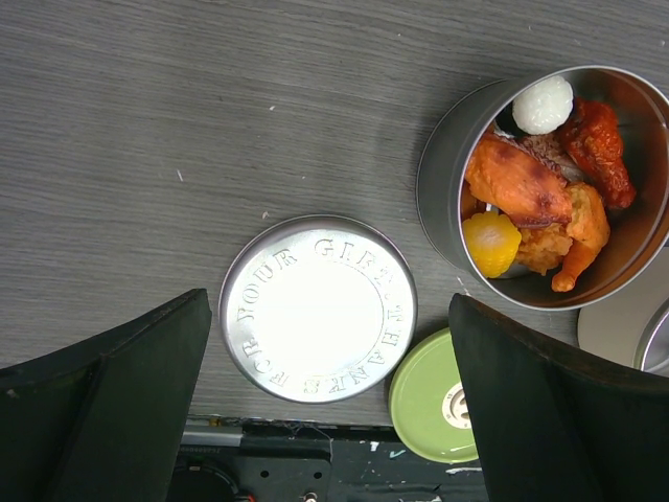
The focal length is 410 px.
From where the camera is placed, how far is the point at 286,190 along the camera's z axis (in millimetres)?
258

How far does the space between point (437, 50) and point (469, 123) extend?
0.064 metres

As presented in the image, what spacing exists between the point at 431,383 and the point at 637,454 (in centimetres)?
24.8

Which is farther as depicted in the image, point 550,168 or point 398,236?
point 398,236

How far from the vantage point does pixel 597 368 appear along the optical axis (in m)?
0.080

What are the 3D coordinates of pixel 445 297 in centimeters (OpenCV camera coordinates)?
(8.0, 3.2, 29.4)

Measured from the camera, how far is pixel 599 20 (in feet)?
0.844

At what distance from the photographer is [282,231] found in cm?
25.4

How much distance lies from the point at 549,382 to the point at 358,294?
18.9 centimetres

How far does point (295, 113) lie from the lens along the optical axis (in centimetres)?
24.6

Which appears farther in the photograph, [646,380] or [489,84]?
[489,84]

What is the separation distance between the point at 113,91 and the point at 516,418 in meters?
0.251

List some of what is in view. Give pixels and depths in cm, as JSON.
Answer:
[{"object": "lime-green lid", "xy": [444, 397], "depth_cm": 30.4}, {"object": "flat steel lid", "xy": [319, 309], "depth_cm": 26.7}]

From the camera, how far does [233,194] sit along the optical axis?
0.253 meters

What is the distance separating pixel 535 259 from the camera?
0.840 feet

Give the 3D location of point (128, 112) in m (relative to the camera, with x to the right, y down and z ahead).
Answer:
(-0.119, -0.081, 0.233)

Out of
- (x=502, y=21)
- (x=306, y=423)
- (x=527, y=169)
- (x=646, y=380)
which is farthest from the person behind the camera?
(x=306, y=423)

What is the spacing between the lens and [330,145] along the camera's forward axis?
0.254 metres
